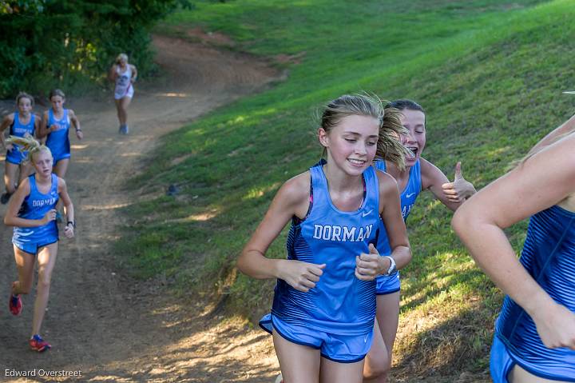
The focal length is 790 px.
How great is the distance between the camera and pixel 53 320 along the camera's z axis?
841cm

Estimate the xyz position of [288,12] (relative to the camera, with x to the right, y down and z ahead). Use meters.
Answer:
(0.06, -8.91, 39.16)

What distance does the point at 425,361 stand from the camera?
580 centimetres

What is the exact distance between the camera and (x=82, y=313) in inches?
339

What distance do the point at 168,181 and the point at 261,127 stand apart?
3.27 m

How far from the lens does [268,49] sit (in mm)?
31797

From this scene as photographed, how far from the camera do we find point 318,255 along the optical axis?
12.7ft

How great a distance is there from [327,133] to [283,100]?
16716mm

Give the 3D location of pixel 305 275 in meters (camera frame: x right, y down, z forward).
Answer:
(0.08, 0.38, 3.59)

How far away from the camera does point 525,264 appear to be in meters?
2.58

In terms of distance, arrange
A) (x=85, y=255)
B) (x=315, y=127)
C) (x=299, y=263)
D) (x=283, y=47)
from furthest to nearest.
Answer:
(x=283, y=47) → (x=85, y=255) → (x=315, y=127) → (x=299, y=263)

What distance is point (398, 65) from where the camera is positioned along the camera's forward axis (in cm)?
2011

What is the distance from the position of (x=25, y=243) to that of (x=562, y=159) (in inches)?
245

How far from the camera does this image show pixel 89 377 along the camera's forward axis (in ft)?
22.1

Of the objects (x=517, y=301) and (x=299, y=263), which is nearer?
(x=517, y=301)

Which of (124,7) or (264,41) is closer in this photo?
(124,7)

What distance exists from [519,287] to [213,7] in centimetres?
4050

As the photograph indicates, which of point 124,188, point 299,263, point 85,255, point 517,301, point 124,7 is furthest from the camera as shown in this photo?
point 124,7

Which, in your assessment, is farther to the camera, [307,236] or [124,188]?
[124,188]

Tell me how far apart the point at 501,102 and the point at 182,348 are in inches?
246

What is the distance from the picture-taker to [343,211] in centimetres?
390

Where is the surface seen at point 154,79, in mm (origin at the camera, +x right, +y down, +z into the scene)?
(-4735, -3981, 27984)

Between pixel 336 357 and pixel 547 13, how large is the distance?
46.6 feet
